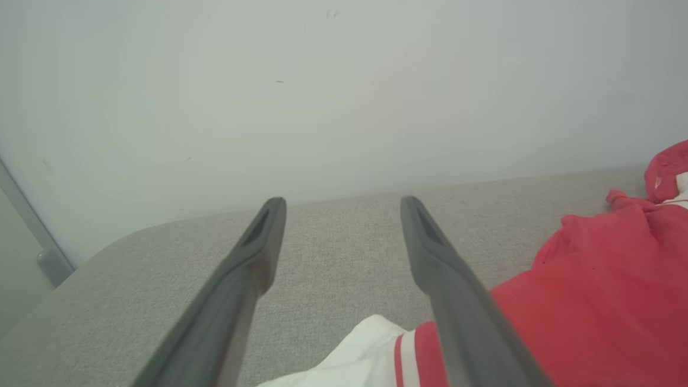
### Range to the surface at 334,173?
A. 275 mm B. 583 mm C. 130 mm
B. 583 mm

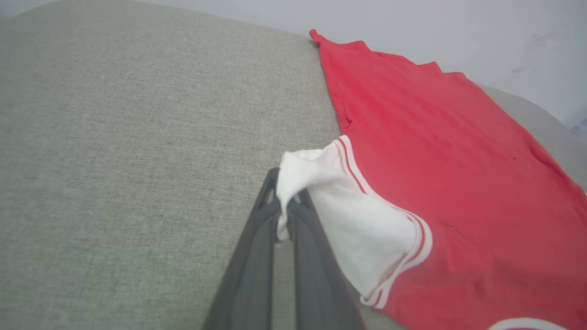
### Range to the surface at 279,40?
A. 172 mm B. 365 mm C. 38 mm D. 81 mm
B. 365 mm

